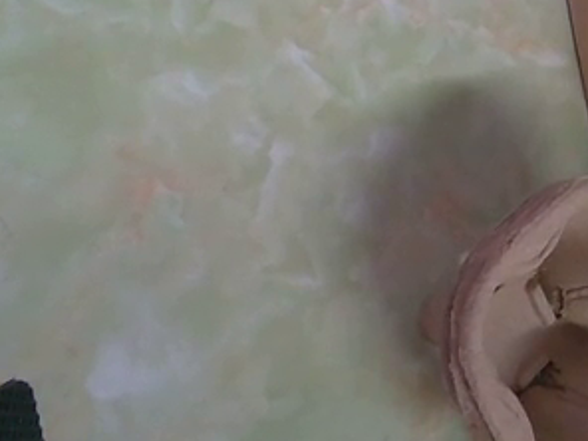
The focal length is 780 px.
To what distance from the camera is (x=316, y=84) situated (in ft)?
0.909

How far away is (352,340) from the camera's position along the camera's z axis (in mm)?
284

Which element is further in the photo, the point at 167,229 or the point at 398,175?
the point at 398,175

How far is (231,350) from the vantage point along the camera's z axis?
263mm

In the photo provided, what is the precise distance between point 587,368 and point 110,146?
0.201m

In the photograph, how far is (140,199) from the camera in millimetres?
249

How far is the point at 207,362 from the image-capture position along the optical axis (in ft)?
0.851

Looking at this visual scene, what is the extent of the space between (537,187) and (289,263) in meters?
0.122

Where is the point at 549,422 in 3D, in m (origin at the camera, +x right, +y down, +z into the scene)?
(0.096, 0.076, 0.294)

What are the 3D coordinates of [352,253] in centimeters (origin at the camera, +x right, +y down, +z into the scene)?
(2.2, 1.1, 28.4)

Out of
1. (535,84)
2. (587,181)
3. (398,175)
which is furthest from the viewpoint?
(535,84)

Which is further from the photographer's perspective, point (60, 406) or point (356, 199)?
point (356, 199)

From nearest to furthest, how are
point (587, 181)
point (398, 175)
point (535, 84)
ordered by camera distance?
1. point (587, 181)
2. point (398, 175)
3. point (535, 84)

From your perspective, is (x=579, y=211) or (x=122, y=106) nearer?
(x=122, y=106)

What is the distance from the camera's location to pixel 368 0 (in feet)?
0.941

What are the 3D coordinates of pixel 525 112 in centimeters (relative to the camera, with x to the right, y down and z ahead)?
(9.9, -4.6, 32.4)

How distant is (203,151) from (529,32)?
0.159m

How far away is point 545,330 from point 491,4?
0.137 meters

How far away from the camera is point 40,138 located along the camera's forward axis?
0.773 ft

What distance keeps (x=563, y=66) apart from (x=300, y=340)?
172 millimetres

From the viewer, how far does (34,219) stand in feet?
0.772

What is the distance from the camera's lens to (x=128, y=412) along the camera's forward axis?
248 mm

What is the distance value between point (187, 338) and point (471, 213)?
0.123 metres
